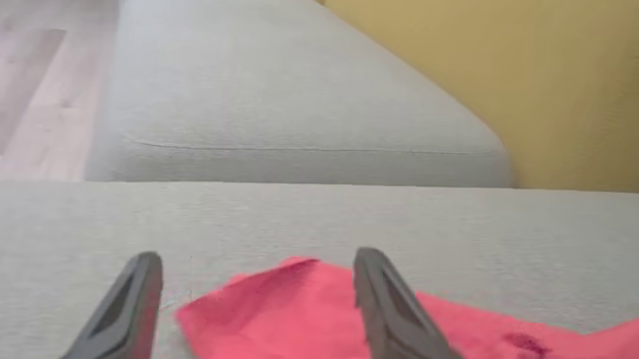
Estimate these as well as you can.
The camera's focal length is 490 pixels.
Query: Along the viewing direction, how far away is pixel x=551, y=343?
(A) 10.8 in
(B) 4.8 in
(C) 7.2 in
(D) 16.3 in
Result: A
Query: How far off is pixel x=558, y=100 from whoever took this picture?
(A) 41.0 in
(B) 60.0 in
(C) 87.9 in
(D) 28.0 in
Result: D
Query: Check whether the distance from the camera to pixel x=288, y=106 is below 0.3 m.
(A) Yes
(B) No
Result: B
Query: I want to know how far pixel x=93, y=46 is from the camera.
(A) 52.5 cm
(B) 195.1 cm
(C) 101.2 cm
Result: B
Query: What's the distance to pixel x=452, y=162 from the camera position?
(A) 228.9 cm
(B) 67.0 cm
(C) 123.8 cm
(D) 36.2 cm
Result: B
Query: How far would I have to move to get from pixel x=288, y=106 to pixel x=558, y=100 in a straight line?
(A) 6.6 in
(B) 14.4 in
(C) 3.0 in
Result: B
